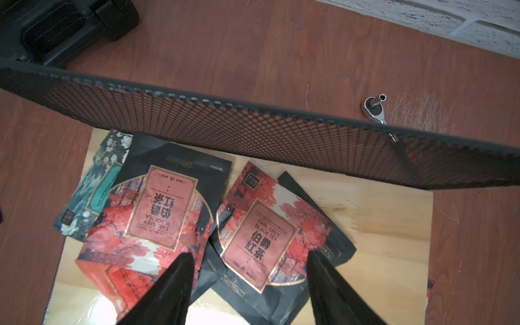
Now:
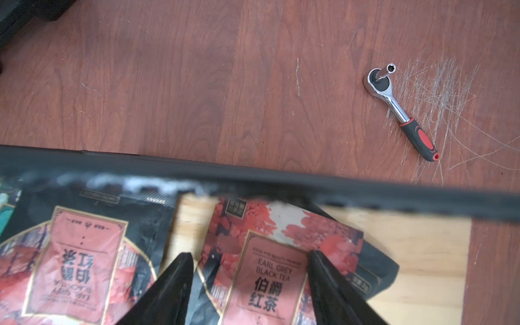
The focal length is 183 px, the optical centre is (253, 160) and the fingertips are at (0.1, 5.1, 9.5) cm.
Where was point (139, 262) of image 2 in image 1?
[203, 208]
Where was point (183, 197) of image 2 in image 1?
[233, 168]
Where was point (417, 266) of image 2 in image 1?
[395, 230]
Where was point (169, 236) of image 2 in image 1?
[221, 194]
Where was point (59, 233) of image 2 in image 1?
[152, 183]
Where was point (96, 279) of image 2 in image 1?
[174, 216]
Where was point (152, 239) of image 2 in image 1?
[212, 193]
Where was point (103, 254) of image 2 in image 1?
[180, 199]
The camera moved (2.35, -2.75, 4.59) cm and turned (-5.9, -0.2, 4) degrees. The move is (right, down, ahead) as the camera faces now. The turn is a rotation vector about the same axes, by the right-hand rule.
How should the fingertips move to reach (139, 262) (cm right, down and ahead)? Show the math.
Match in image 1: (203, 208)
Lens distortion: small
Corrected for the turn = (203, 208) rotated by (5.9, 0.2, -4) degrees = (208, 192)
Shift in y = 192 - 262 = -70 px
Pixels from centre = 192 - 160 = 32 px
Depth = (focal length · move down - pixels from centre · move ahead) / shift = (183 · (-2.75) - 32 · 4.59) / (-70) = (-503.25 - 146.88) / (-70) = -650.13 / (-70) = 9.3 cm
Right of the camera ≈ -5.8 cm
Down from the camera ≈ 4.9 cm
Offset = (right, down, depth) - fingertips = (-5.8, 4.9, 9.3) - (0.1, 5.1, 9.5) = (-5.9, -0.2, -0.2) cm
Would closing now pinch that exact spot? no
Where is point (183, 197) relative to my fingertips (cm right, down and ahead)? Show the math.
Match in image 1: (233, 168)
Lens distortion: small
Corrected for the turn = (233, 168) rotated by (5.9, 0.2, -4) degrees = (234, 151)
Shift in x = 234 - 183 = 51 px
Pixels from centre = 234 - 253 = -19 px
Depth = (focal length · move right - pixels from centre · move ahead) / shift = (183 · 2.35 - (-19) · 4.59) / 51 = (430.05 - (-87.21)) / 51 = 517.26 / 51 = 10.1 cm
Right of the camera = (x - centre x) · depth / focal length = (183 - 253) · 10.1 / 183 = -3.9 cm
Down from the camera = (y - centre y) · depth / focal length = (197 - 160) · 10.1 / 183 = 2.0 cm
Offset = (right, down, depth) - fingertips = (-3.9, 2.0, 10.1) - (0.1, 5.1, 9.5) = (-4.0, -3.1, 0.6) cm
Would closing now pinch that exact spot? no
